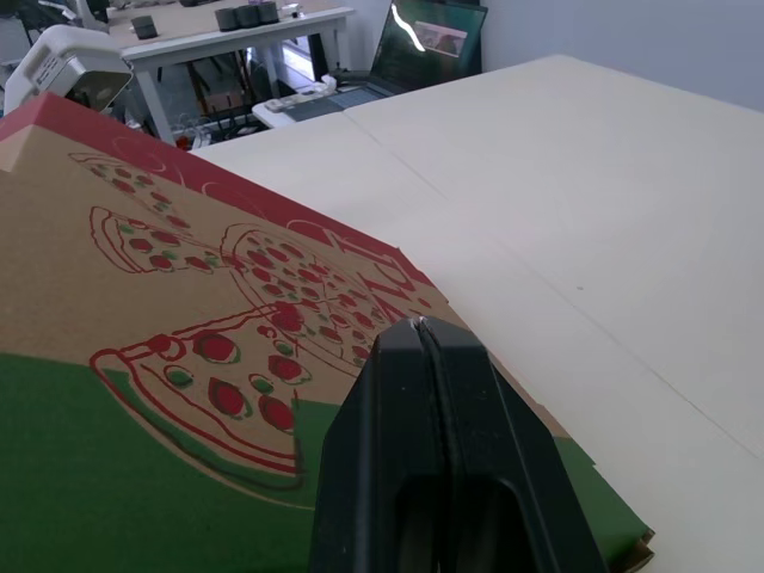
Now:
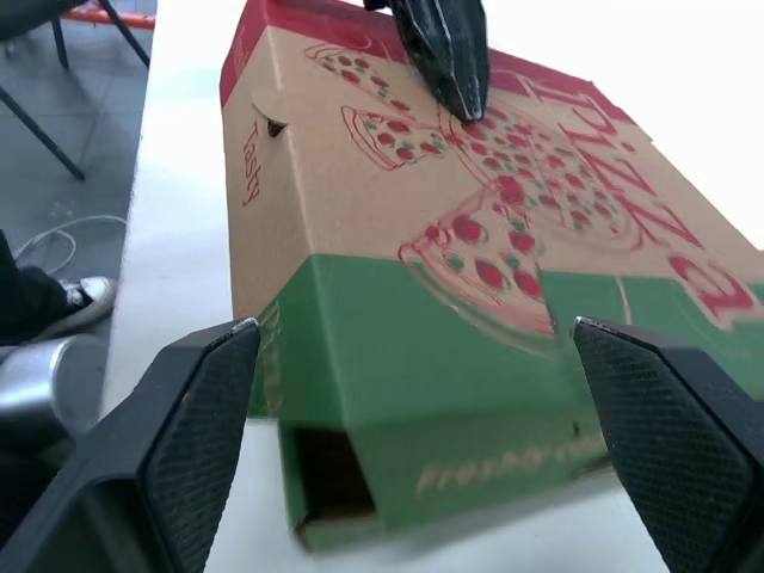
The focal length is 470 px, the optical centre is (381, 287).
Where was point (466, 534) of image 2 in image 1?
out of view
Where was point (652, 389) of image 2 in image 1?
on the gripper
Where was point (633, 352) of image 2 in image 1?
on the gripper
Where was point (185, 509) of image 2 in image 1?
on the gripper
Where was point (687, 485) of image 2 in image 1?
on the gripper
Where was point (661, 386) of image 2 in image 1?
on the gripper
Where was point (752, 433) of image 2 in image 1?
on the gripper
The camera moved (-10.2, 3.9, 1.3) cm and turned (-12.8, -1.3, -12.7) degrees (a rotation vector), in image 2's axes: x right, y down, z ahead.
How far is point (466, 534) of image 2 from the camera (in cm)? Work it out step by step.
Match in image 1: out of view, so can't triangulate
Depth by eye: about 17.2 cm
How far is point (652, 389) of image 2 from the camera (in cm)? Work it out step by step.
Match in image 1: it moves with the camera, so can't triangulate
Depth by eye: about 7.5 cm
